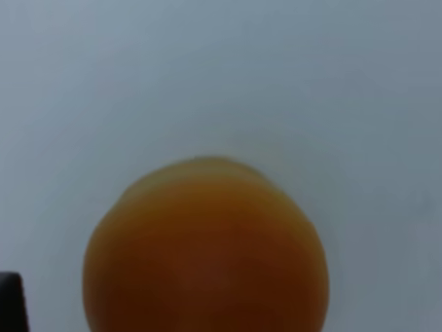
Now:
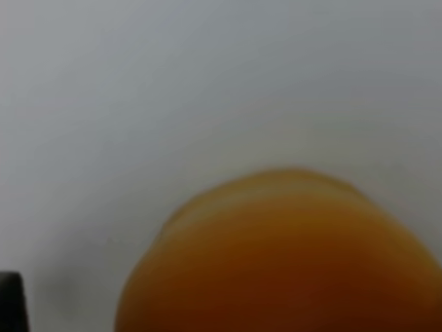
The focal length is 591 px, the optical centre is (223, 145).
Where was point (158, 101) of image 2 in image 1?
[119, 94]
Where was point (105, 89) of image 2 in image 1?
[79, 84]
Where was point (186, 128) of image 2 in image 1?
[141, 114]
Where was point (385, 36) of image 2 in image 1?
[285, 48]
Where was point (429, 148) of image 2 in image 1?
[320, 130]
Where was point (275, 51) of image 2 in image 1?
[206, 57]
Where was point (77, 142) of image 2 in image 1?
[57, 125]
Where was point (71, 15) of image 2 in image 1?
[54, 28]
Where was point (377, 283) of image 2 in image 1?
[271, 216]
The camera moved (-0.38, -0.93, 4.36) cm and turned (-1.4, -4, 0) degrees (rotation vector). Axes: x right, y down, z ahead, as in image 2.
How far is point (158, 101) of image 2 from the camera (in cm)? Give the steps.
In image 1: (119, 94)
Lens distortion: small
With the camera's turn undone = (119, 94) rotated by (1.4, 4, 0) degrees = (161, 80)
Disparity in y = 80 - 101 = -21 px
Pixels from centre = 80 - 145 = -65 px
Depth = (focal length * move down - pixels from centre * move ahead) / disparity = (591 * (-0.93) - (-65) * 4.36) / (-21) = (-549.63 - (-283.4)) / (-21) = -266.23 / (-21) = 12.7 cm
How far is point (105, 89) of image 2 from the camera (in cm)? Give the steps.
In image 1: (79, 84)
Lens distortion: small
With the camera's turn undone = (79, 84) rotated by (1.4, 4, 0) degrees = (122, 70)
Disparity in y = 70 - 89 = -19 px
Pixels from centre = 70 - 145 = -75 px
Depth = (focal length * move down - pixels from centre * move ahead) / disparity = (591 * (-0.93) - (-75) * 4.36) / (-19) = (-549.63 - (-327)) / (-19) = -222.63 / (-19) = 11.7 cm
